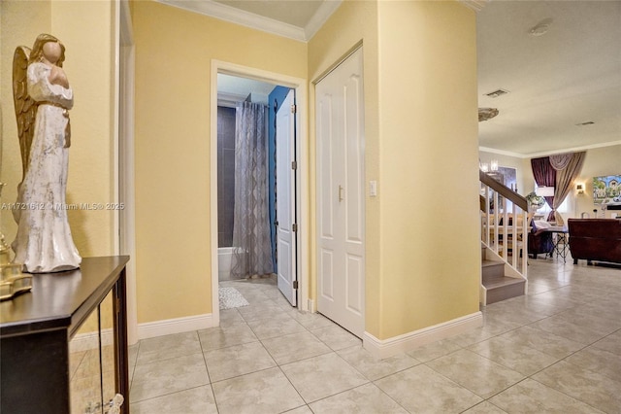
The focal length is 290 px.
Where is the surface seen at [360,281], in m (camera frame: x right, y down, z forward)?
(0.40, 0.59, 2.32)

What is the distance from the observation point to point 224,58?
2.66 m

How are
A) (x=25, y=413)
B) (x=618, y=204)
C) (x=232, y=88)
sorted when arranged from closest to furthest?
(x=25, y=413), (x=232, y=88), (x=618, y=204)

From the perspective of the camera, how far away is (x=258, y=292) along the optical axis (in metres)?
3.71

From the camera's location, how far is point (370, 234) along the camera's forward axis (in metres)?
2.14

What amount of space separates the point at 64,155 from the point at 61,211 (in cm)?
17

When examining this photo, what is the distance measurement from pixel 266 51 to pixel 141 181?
1.68 m

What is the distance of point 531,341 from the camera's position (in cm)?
225

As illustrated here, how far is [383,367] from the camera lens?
1908 mm

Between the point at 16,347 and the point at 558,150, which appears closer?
the point at 16,347

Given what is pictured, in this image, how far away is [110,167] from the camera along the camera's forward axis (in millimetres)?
1383

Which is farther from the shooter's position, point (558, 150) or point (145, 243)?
point (558, 150)

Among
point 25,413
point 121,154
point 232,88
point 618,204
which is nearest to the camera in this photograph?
point 25,413

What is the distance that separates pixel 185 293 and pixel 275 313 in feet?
2.91

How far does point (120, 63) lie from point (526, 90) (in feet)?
17.9

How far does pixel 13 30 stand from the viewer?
3.98 feet

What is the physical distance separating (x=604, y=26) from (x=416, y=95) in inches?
97.7

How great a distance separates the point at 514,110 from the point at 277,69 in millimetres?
4933

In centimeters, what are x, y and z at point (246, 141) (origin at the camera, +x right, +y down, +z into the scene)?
(-97, -100, 446)

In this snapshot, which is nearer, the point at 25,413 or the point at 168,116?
the point at 25,413

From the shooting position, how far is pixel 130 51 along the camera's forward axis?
229 centimetres

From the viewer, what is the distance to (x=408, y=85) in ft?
7.21

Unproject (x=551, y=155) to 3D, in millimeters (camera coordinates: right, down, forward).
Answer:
(7405, -1594, 8984)
